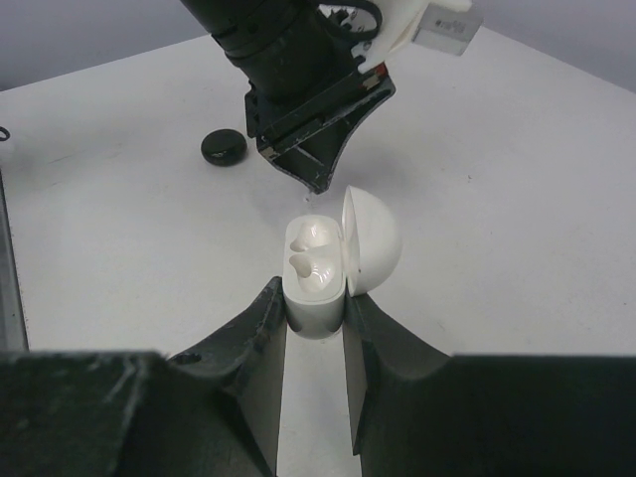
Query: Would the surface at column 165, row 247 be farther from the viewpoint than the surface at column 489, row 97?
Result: No
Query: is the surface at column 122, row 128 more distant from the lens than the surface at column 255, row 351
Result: Yes
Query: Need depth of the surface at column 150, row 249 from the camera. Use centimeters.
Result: About 34.4cm
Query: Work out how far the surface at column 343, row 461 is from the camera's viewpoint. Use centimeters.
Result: About 23.4cm
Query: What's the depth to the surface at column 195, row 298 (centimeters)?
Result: About 31.1cm
